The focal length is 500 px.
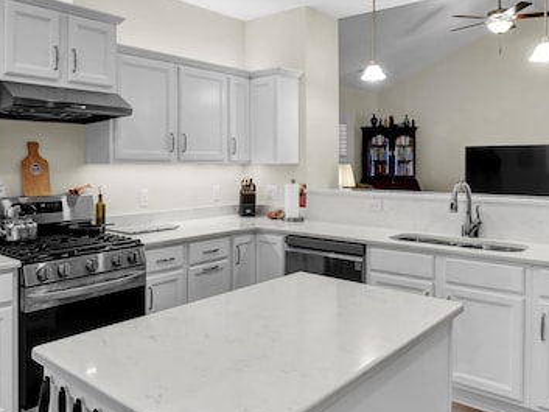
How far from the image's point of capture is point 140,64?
10.8 feet

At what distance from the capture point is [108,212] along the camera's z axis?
3.52 m

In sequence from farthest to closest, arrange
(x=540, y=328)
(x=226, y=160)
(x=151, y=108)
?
1. (x=226, y=160)
2. (x=151, y=108)
3. (x=540, y=328)

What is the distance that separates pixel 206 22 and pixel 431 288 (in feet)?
9.15

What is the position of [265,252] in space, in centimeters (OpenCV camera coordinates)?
(-9, 35, 385)

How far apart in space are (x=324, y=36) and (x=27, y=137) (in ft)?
9.17

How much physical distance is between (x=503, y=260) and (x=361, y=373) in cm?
193

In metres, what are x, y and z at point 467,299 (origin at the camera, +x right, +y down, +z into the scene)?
(1.07, 0.51, 3.05)

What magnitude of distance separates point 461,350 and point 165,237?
1.89 meters

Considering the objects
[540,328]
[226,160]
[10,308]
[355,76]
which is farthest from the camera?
[355,76]

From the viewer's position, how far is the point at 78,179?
130 inches

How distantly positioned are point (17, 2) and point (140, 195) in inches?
65.4

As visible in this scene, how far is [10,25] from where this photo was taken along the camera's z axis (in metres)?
2.47

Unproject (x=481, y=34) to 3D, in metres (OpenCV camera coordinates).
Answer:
(3.02, -2.56, 7.70)

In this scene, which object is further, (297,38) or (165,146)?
(297,38)

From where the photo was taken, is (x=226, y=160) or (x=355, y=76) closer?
(x=226, y=160)

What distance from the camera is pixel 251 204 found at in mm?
4491

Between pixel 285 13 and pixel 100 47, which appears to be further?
pixel 285 13

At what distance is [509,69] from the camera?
25.1ft

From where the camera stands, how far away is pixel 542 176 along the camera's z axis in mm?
7143

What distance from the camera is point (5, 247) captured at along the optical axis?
2.57 meters

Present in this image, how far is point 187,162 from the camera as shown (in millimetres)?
3748

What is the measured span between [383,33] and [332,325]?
549cm
